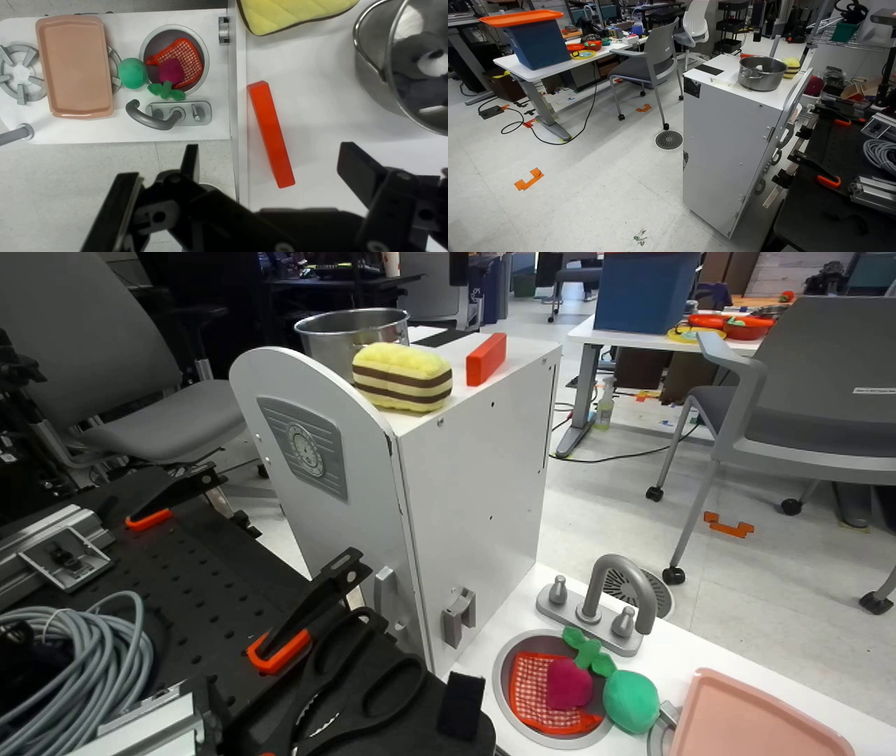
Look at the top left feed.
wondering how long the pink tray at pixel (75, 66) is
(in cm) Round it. Approximately 22 cm.
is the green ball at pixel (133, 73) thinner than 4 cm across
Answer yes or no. No.
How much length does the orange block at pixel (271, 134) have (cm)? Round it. Approximately 10 cm.
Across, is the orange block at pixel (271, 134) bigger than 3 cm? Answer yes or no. No.
